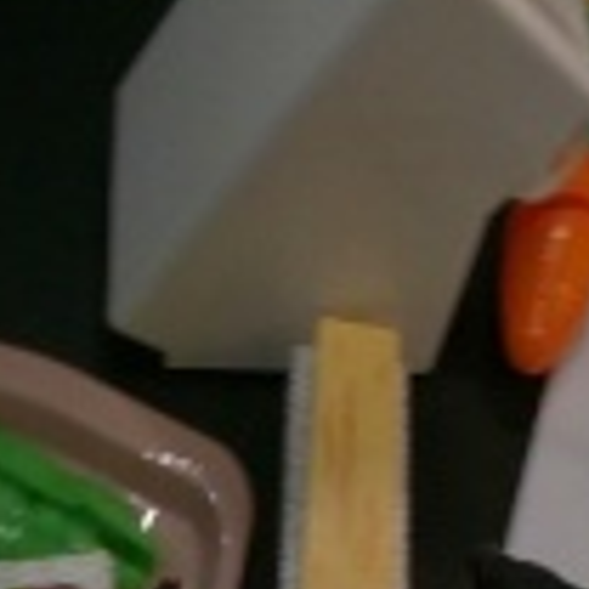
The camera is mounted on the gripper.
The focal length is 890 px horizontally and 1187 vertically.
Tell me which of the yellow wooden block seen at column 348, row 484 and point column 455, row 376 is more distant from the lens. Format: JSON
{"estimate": "point column 455, row 376"}
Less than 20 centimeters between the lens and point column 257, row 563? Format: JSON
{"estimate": false}
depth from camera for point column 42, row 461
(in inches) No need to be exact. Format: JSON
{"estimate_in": 11}
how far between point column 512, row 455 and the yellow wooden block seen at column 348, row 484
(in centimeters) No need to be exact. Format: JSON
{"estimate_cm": 8}
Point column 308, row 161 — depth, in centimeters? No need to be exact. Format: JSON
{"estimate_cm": 24}
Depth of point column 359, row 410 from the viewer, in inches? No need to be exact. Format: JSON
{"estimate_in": 11}
